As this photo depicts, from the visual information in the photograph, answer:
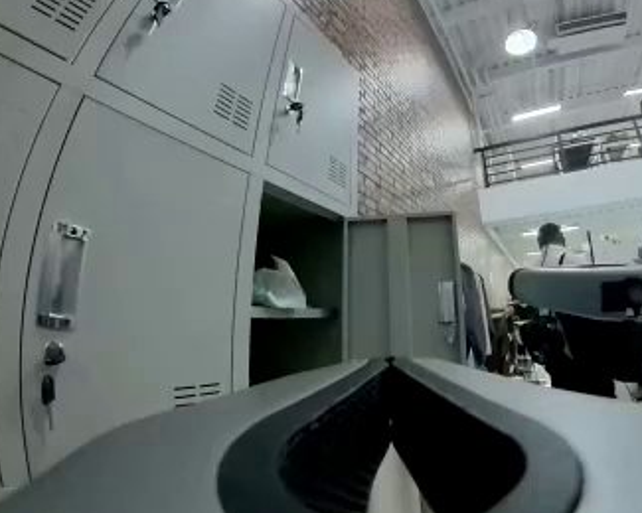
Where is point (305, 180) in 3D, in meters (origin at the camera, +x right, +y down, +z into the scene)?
(-0.034, -0.151, 0.585)

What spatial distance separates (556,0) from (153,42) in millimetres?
5554

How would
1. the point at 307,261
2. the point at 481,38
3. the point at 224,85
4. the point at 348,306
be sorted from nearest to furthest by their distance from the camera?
the point at 224,85
the point at 348,306
the point at 307,261
the point at 481,38

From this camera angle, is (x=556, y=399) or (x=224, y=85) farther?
(x=224, y=85)

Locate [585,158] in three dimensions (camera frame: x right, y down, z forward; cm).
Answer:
(415.3, -149.3, 339.9)

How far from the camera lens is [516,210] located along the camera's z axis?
363.2 cm

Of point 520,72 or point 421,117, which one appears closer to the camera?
point 421,117

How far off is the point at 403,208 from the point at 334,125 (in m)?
1.371

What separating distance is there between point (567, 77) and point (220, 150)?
6.405 metres

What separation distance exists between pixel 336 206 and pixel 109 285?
466 mm

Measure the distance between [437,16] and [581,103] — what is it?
344.2cm

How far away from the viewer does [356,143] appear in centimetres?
75.6

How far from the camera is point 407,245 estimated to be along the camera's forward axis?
62.5 centimetres

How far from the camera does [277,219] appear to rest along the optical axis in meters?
0.691

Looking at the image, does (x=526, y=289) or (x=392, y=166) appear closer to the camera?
(x=526, y=289)

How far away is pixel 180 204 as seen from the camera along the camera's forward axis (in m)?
0.384

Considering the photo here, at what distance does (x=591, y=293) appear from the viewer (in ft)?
0.450

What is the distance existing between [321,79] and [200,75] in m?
0.339

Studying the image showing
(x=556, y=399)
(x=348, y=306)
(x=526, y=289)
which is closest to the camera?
(x=556, y=399)

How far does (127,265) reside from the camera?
12.90 inches

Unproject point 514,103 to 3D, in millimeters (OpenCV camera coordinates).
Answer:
(3716, -2993, 4551)

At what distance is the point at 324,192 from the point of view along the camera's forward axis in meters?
0.632

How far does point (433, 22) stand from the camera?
3.381 metres
